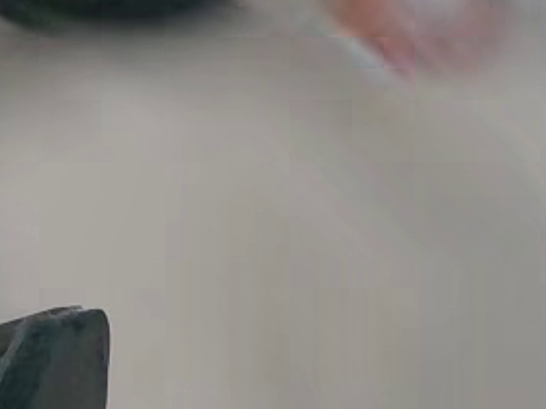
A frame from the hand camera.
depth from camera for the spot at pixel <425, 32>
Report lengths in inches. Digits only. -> 11.6
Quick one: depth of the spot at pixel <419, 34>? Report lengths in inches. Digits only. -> 11.6
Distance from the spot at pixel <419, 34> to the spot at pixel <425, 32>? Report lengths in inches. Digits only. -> 0.1
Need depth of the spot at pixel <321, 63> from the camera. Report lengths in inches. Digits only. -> 12.2
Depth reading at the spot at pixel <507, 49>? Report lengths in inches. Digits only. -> 11.8
